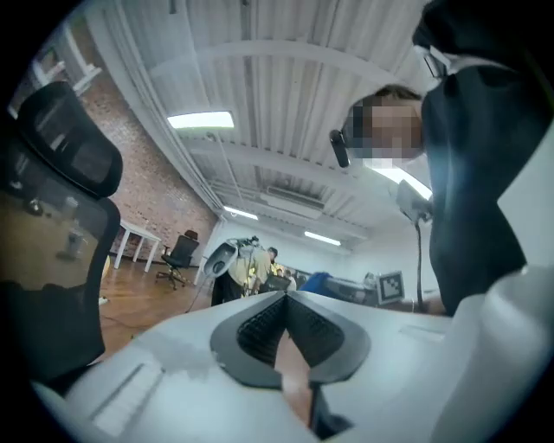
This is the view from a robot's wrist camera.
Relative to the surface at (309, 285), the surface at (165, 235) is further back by 2.17 metres.
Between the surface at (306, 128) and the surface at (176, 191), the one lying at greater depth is the surface at (176, 191).
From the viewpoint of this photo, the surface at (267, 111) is 1.41 metres away.
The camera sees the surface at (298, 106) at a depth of 1.28 metres.
